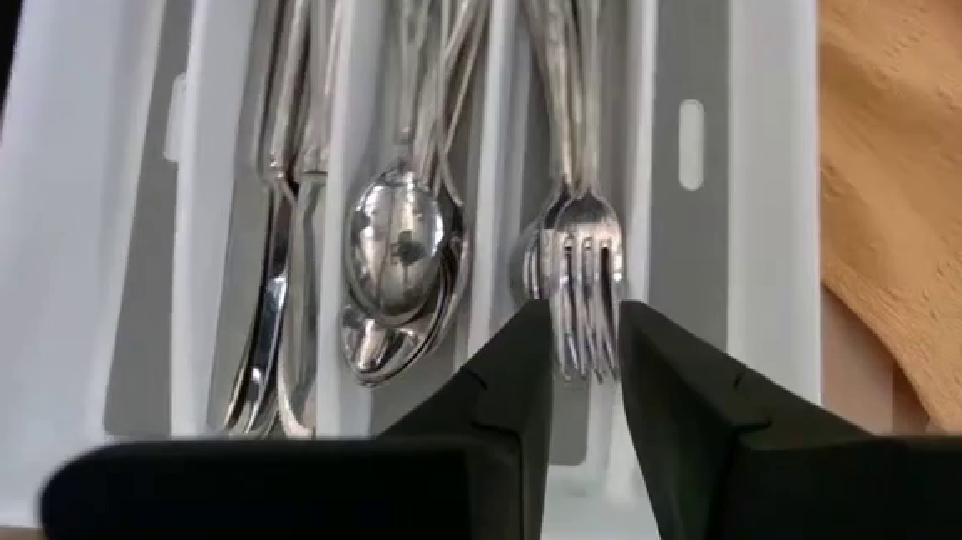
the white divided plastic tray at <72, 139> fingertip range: 24.1 centimeters
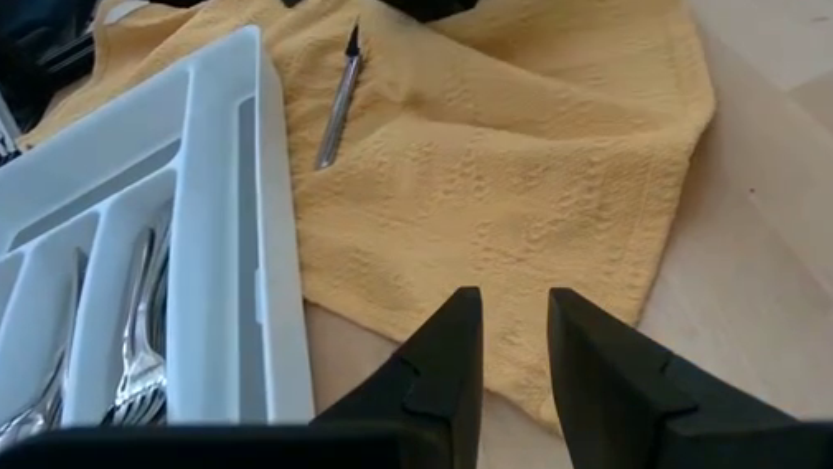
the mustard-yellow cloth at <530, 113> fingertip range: 20.9 centimeters
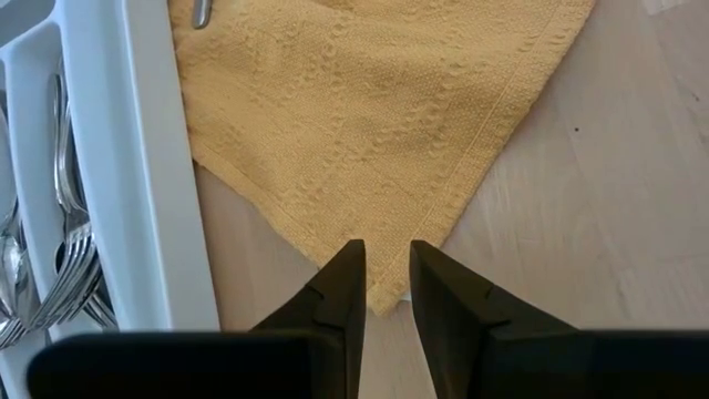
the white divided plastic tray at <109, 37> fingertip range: 28.6 centimeters
